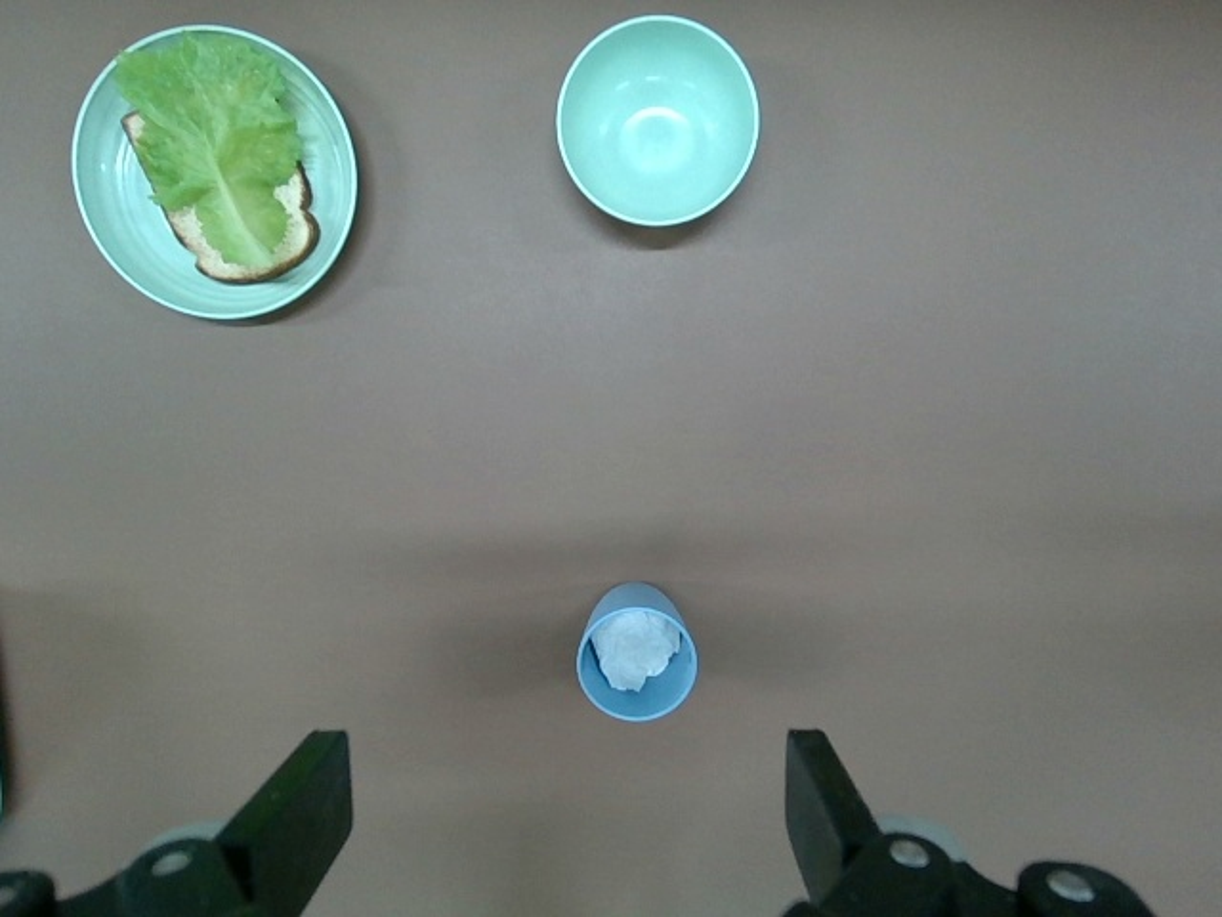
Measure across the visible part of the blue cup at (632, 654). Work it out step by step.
Actual size ≈ 8.9 cm
Opposite edges: (578, 681), (686, 628)
Size in pixels = √((686 - 578)² + (681 - 628)²) = 120 px
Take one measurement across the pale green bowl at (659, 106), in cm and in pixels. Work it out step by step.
Actual size ≈ 13.7 cm
Opposite edges: (558, 120), (758, 120)
Size in pixels = 758 - 558 = 200 px
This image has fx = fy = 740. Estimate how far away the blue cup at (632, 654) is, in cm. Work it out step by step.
Distance from the camera = focal length × actual size / size in pixels = 740 × 8.9 / 120 = 54.9 cm
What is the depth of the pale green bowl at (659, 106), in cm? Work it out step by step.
Distance from the camera = focal length × actual size / size in pixels = 740 × 13.7 / 200 = 50.7 cm
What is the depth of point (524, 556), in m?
0.587
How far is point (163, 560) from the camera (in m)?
0.584
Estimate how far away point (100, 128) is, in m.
0.526
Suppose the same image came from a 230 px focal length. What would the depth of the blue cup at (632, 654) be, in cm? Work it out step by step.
Distance from the camera = focal length × actual size / size in pixels = 230 × 8.9 / 120 = 17.1 cm
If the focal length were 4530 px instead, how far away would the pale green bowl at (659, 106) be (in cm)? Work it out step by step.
Distance from the camera = focal length × actual size / size in pixels = 4530 × 13.7 / 200 = 310.3 cm
